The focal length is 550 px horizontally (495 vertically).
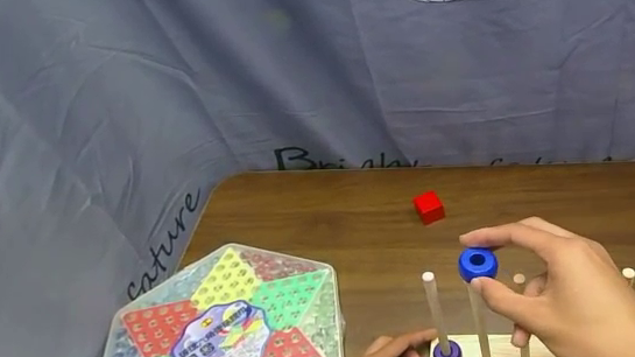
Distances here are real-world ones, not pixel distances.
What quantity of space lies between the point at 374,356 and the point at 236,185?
39.9 centimetres

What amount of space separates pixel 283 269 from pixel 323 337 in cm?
11.5

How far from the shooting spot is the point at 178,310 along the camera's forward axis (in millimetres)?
709

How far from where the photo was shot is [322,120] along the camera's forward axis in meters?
0.743

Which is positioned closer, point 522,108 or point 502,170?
point 522,108

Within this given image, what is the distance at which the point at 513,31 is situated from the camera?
21.46 inches

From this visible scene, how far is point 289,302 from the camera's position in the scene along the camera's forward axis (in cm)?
67.1

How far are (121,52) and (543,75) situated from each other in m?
0.460

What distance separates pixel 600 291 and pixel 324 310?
401 millimetres

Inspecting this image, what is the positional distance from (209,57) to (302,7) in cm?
14.9

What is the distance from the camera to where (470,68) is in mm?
593

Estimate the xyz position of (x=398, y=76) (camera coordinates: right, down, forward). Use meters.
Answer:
(0.091, -0.129, 0.620)

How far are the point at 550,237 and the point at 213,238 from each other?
1.769 ft

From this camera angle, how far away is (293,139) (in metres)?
0.789

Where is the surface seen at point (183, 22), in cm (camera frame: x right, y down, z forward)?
(-13.5, -18.4, 63.5)

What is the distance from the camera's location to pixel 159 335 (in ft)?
2.272

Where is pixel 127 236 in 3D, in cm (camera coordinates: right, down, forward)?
(-20.9, 7.2, 71.6)

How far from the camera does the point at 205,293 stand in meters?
0.715

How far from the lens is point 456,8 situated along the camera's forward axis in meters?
0.535
